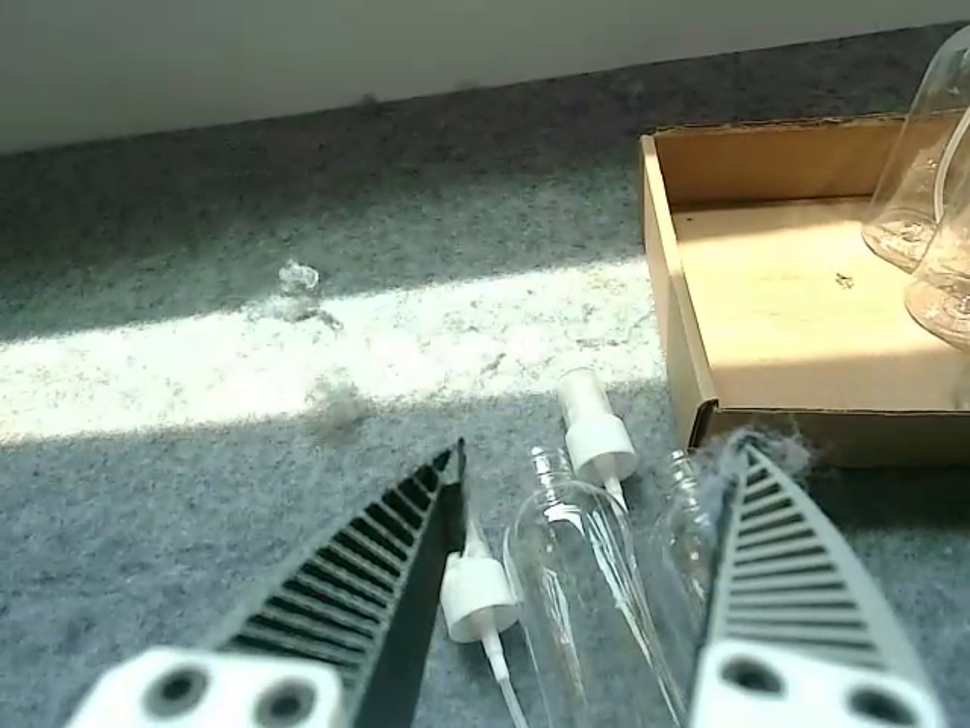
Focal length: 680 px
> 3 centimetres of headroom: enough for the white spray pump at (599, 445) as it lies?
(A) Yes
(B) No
A
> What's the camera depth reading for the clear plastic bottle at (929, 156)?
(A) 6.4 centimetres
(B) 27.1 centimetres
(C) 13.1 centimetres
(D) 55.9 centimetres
B
